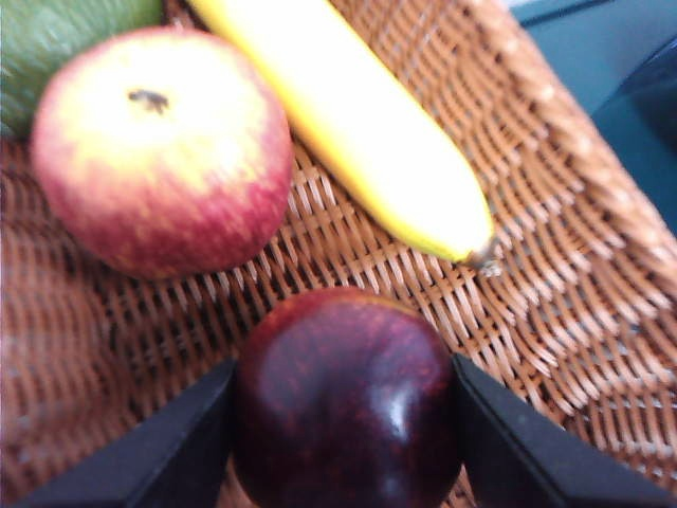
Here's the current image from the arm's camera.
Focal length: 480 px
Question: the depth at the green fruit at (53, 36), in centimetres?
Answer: 15 cm

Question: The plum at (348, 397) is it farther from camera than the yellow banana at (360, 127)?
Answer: No

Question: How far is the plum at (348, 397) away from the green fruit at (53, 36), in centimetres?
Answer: 14 cm

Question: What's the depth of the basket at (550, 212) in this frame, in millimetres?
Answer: 157 mm

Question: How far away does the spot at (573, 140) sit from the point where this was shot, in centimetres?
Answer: 15 cm

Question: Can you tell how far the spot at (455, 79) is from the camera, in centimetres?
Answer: 18 cm

